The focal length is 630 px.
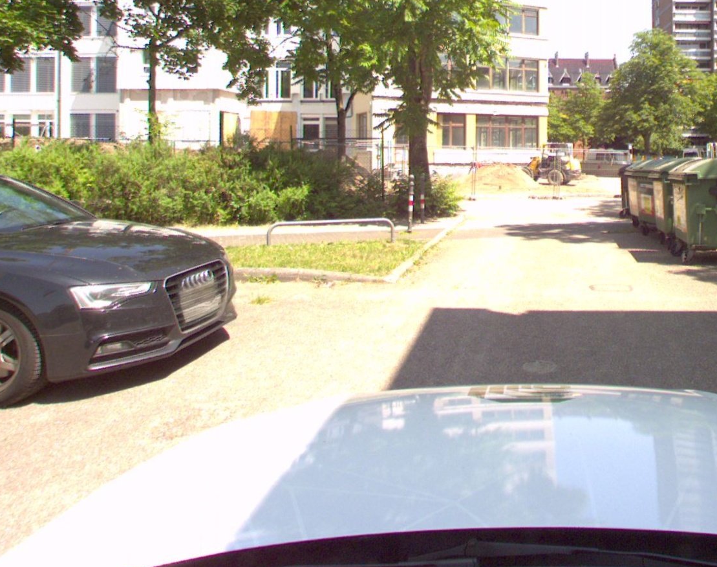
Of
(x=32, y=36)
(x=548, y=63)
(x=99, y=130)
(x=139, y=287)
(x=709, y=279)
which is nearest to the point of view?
(x=139, y=287)

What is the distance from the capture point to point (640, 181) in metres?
11.0

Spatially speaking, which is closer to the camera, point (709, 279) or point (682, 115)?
point (709, 279)

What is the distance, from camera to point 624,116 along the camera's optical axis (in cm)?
4904

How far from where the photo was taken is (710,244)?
769 cm

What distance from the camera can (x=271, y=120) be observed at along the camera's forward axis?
48237 millimetres

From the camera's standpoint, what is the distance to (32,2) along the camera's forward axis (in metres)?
14.2

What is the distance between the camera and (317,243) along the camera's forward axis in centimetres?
1071

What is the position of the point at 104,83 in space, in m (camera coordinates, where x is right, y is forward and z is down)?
(-18.65, 51.02, -14.97)

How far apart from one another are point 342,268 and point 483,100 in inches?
1472

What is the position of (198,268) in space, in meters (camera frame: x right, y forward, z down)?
(-1.12, 5.10, -0.14)

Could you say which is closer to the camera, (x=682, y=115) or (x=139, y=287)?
(x=139, y=287)

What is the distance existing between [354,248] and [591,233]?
501 centimetres

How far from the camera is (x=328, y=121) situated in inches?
2258

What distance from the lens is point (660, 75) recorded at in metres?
48.2

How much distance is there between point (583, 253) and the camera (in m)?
9.14

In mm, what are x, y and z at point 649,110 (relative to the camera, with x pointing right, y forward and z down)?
(24257, 47843, -13801)

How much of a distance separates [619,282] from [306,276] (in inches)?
143

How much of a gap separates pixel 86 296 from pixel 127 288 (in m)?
0.37

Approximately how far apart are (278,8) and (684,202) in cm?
1082

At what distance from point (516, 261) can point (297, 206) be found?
6872 millimetres

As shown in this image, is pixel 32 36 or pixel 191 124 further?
pixel 191 124

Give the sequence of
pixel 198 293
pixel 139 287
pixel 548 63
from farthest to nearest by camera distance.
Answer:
pixel 548 63 → pixel 198 293 → pixel 139 287
